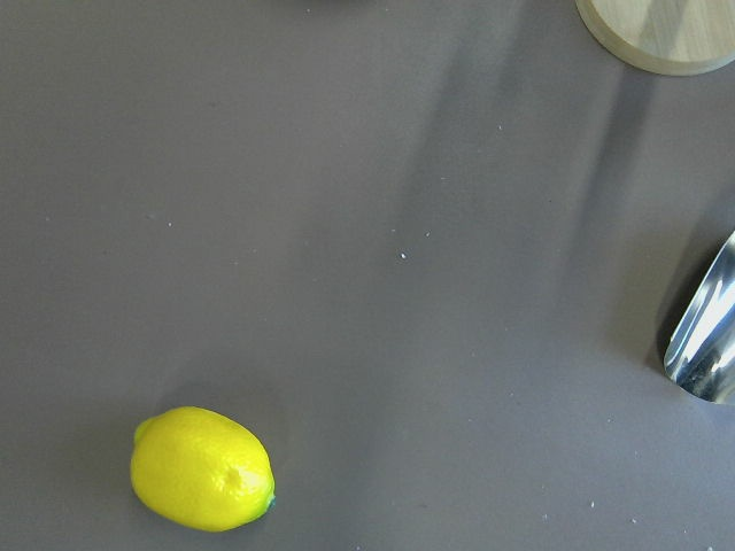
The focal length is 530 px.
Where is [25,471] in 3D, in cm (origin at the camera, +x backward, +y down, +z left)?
(-35.2, 13.2, 22.9)

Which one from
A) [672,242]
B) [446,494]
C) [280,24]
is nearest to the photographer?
[446,494]

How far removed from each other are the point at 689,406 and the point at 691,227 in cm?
12.5

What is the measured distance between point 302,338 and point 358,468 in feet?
0.31

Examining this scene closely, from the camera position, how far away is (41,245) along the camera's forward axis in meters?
0.37

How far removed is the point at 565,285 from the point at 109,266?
1.047 feet

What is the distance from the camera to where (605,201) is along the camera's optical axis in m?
0.38

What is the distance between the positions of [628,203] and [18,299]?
0.43 m

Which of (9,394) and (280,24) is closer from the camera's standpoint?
(9,394)

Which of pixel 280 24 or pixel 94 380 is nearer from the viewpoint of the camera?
pixel 94 380

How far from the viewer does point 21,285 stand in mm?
370

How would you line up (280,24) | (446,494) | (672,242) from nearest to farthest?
(446,494)
(672,242)
(280,24)

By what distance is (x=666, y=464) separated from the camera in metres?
0.35

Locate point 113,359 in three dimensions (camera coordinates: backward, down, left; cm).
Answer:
(-36.3, 5.9, 17.5)

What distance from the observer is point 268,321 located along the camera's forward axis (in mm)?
367

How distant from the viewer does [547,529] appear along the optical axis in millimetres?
347

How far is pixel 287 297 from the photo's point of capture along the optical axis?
0.37 meters

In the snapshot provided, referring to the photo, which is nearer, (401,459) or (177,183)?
(401,459)

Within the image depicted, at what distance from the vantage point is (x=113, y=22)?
399 mm

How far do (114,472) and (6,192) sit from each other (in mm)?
213

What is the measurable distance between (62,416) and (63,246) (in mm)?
117

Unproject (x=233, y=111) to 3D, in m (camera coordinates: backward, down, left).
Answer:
(-0.388, -0.118, 0.099)

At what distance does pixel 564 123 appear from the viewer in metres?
0.39
